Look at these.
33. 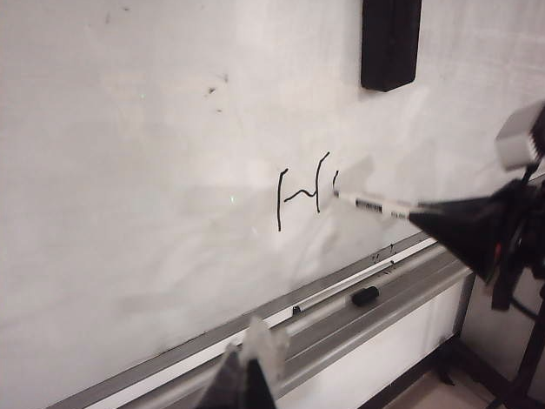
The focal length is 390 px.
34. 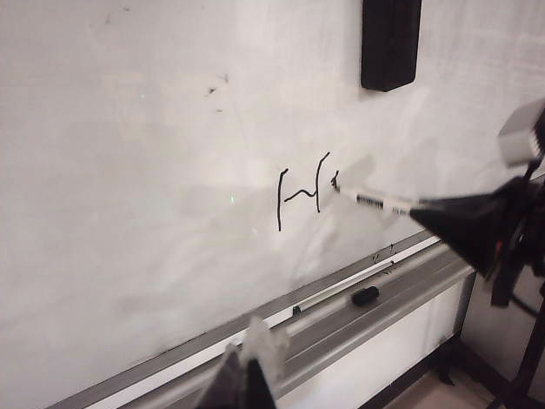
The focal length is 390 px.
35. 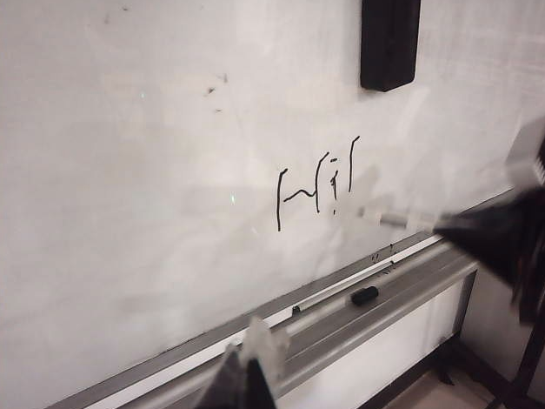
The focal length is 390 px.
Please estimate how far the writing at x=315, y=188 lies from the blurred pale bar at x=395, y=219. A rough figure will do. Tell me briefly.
roughly 93 mm
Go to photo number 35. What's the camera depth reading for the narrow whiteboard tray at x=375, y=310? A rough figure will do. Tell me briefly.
Looks like 467 mm.
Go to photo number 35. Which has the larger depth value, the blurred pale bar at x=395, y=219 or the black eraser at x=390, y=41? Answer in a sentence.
The more distant is the blurred pale bar.
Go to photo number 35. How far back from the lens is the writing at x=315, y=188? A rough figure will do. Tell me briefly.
Close to 399 mm.
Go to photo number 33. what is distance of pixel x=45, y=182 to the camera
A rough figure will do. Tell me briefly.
Maybe 247 mm.
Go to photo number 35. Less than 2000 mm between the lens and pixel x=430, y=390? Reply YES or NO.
YES.
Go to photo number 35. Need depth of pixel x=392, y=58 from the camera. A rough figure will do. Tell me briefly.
Approximately 355 mm.
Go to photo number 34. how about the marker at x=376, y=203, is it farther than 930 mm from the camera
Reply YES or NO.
NO.
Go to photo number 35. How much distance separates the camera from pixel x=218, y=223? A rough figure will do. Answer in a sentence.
I'd say 339 mm.
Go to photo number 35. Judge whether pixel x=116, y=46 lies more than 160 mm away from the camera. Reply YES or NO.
YES.
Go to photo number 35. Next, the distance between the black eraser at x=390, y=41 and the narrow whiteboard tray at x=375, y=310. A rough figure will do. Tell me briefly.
Estimated: 296 mm.
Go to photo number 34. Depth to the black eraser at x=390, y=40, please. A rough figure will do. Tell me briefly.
Close to 347 mm.
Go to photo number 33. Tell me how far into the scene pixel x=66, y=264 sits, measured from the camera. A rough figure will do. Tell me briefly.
About 274 mm from the camera.
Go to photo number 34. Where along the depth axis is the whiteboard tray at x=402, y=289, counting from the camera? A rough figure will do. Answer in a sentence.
It's roughly 503 mm from the lens.
